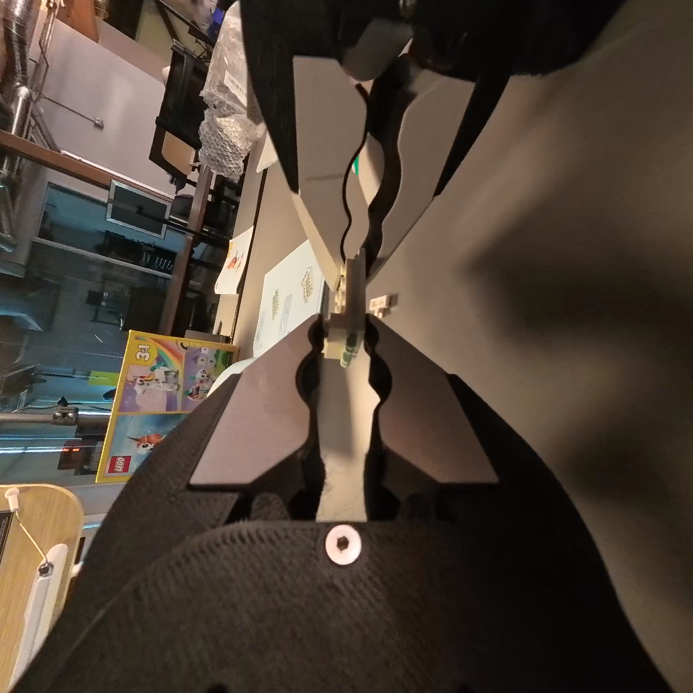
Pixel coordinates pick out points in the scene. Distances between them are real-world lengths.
distance between point <612, 64> and point <382, 141>:
4.0 in
depth reading for point <408, 78>:
4.2 in
further back: point <61, 278> or point <205, 250>:
Point <61, 278>
